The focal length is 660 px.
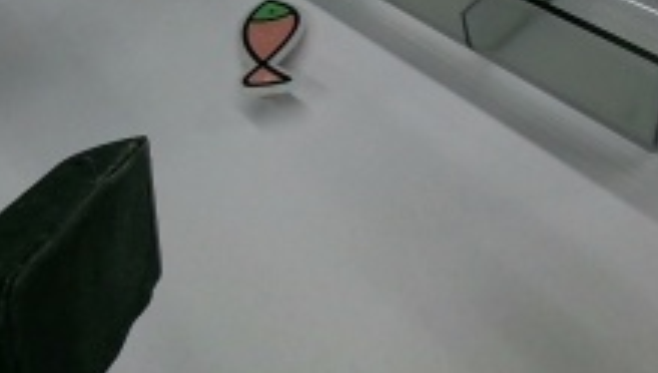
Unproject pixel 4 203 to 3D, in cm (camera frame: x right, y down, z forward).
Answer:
(-10.9, 0.5, 22.8)

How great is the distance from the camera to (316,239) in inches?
7.34

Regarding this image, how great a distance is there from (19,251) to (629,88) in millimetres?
131

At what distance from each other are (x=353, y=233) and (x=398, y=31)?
7.7 cm

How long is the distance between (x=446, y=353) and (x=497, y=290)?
0.066 ft

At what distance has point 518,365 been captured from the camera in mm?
153

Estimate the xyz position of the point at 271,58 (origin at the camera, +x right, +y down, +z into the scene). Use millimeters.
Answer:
(-19, -42, 214)

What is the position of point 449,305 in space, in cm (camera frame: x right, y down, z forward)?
(3.0, 2.9, 16.5)

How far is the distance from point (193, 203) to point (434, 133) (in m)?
0.08

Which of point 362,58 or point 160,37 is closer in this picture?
point 362,58

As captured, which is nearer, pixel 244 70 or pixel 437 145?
pixel 437 145

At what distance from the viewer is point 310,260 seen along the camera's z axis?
0.601 ft

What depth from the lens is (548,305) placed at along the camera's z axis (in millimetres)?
158

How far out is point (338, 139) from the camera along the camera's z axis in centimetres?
20.2

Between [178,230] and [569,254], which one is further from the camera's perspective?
[178,230]

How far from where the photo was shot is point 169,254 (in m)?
0.20

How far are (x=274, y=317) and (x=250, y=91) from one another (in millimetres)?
72

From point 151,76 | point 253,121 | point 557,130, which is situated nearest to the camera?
point 557,130

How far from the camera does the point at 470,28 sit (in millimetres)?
182

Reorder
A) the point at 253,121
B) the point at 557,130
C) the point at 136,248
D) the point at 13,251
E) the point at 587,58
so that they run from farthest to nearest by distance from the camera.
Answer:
the point at 253,121 > the point at 557,130 > the point at 587,58 > the point at 136,248 > the point at 13,251

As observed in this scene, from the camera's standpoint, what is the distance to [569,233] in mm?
165

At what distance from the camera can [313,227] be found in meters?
0.19

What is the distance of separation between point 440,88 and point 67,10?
0.565ft
